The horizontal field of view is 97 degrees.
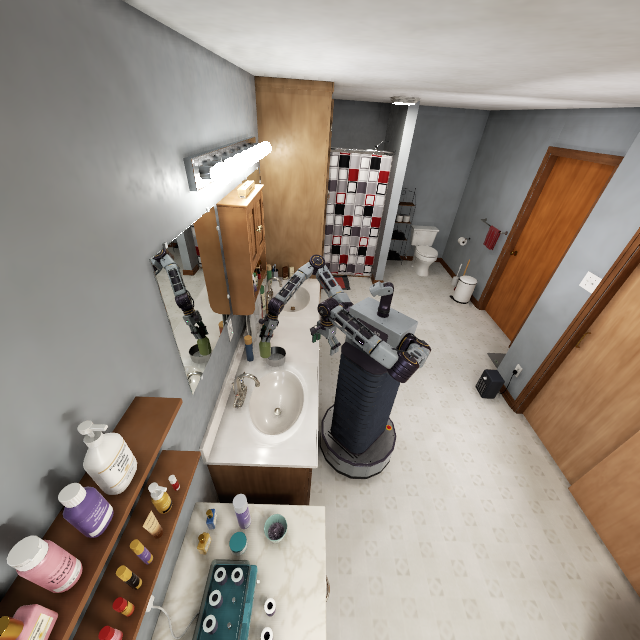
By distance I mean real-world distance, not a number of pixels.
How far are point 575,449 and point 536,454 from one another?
302mm

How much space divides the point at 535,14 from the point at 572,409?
8.639 feet

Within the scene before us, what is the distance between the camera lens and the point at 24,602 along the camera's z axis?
0.461 metres

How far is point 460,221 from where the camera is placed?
16.245ft

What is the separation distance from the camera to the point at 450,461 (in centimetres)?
233.5

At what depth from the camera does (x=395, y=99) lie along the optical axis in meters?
2.866

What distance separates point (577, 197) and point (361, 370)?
119.49 inches

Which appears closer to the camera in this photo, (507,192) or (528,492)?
(528,492)

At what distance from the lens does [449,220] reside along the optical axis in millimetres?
5187

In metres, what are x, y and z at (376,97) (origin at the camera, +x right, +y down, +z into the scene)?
(0.649, -2.556, 3.256)

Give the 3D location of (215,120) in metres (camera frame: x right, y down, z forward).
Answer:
(-0.480, -0.916, 1.302)

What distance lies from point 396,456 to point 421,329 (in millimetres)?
1904

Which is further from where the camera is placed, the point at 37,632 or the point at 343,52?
the point at 343,52

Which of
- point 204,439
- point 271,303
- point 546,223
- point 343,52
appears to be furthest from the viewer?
point 546,223

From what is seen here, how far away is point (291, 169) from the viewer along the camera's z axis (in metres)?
2.331

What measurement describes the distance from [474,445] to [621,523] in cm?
90.1

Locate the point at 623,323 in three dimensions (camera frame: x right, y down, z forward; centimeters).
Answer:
(203.8, 2.3, 190.4)

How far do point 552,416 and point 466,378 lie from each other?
0.807 meters

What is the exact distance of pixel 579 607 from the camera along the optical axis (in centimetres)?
166.2

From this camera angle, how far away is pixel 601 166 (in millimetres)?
2608

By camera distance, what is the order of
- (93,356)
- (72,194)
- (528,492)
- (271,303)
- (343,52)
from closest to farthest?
(72,194)
(93,356)
(343,52)
(271,303)
(528,492)

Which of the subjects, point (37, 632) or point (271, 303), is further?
point (271, 303)

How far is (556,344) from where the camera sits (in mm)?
2325
